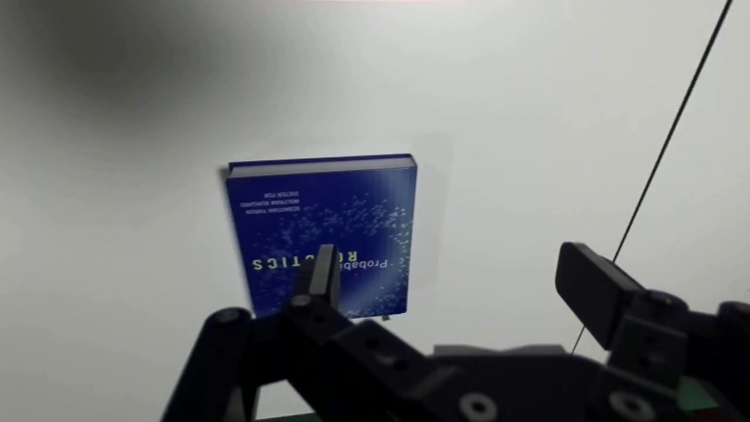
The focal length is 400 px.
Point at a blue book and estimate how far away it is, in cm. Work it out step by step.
Position in the image: (308, 203)
Edge pixels: (238, 242), (410, 234)
Size in pixels = √((410 - 238)² + (242 - 234)²) = 172 px
True size ≈ 20.4 cm
Distance = focal length × true size / size in pixels = 400 × 20.4 / 172 = 47.4 cm
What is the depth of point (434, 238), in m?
0.55
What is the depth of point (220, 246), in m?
0.51
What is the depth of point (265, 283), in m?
0.50
